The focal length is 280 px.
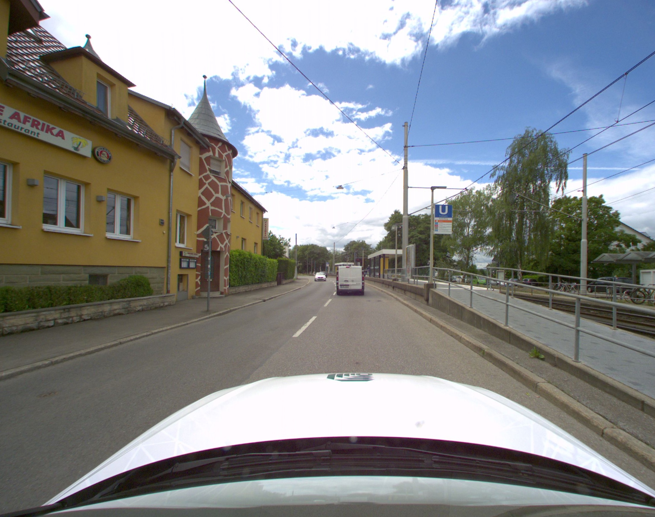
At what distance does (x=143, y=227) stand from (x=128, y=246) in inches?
37.7

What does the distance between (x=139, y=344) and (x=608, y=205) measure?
169 ft

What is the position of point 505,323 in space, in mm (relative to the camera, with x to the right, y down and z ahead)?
(3620, 1310, 5367)

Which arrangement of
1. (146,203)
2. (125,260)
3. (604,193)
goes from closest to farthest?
1. (125,260)
2. (146,203)
3. (604,193)

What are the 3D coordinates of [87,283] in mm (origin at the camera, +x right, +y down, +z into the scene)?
(-7399, 783, 9147)

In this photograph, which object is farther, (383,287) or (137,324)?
(383,287)

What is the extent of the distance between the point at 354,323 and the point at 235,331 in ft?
10.6

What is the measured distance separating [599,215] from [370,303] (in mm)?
40867

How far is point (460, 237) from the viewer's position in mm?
38976

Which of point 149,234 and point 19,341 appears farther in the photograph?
point 149,234

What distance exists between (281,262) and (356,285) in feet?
58.1

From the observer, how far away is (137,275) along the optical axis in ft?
34.2

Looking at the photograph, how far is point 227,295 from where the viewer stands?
15789mm

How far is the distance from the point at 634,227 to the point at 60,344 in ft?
210

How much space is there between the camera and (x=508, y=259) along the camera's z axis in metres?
25.4

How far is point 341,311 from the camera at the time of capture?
34.8ft

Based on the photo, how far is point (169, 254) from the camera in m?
12.0

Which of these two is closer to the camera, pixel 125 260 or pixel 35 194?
pixel 35 194

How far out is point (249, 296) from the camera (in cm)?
1646

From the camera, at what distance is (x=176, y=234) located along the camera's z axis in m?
13.1

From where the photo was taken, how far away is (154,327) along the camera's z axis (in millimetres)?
7637

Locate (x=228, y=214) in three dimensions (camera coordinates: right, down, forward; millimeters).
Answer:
(-5380, -2356, 15817)

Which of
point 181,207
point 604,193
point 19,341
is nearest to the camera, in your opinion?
point 19,341
